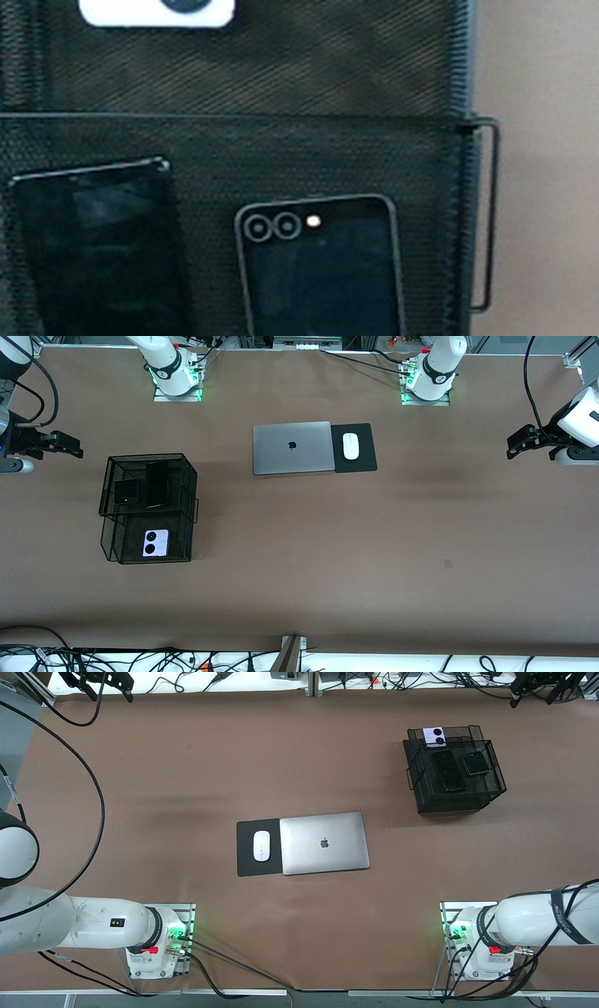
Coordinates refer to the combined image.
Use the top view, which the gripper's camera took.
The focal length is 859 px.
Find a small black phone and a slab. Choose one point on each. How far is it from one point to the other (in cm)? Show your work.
Small black phone: at (319, 286), depth ≈ 39.1 cm
Slab: at (115, 319), depth ≈ 39.7 cm
Gap across the image ≈ 9.6 cm
Depth gap = 39.7 − 39.1 = 0.6 cm
Distance = √(gap across the image² + depth gap²) = √(9.6² + 0.6²) = 9.6 cm
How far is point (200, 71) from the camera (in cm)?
50.3
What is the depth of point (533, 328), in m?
0.549
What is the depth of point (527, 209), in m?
0.529
